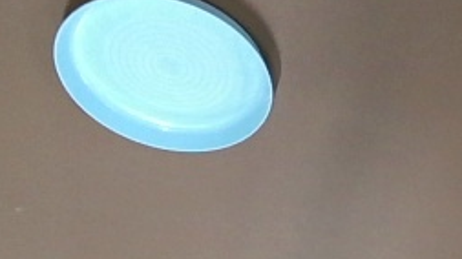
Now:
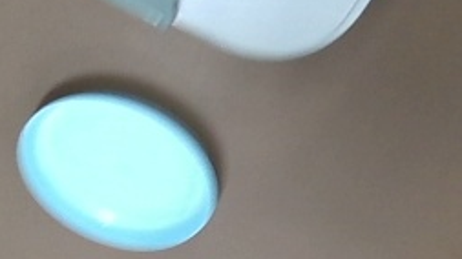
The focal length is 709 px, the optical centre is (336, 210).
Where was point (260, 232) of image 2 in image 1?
[328, 115]
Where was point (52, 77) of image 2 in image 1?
out of view
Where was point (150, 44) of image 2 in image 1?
out of view
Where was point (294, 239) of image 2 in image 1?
[367, 118]
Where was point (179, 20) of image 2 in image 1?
out of view
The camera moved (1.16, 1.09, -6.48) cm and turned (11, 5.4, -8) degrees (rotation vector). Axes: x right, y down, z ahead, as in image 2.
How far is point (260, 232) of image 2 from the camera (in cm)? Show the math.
In image 1: (328, 115)
Lens distortion: small
With the camera's turn undone = (328, 115) rotated by (-11, -5.4, 8) degrees = (265, 246)
Shift in y = 246 - 232 = 14 px
Pixels from centre = 246 - 210 = 36 px
Depth = (focal length * move down - pixels from centre * move ahead) / shift = (709 * 1.09 - 36 * (-6.48)) / 14 = (772.81 - (-233.28)) / 14 = 1006.09 / 14 = 71.9 cm
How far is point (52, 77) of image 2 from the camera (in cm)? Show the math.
In image 1: out of view, so can't triangulate
Depth by eye ≈ 61.1 cm
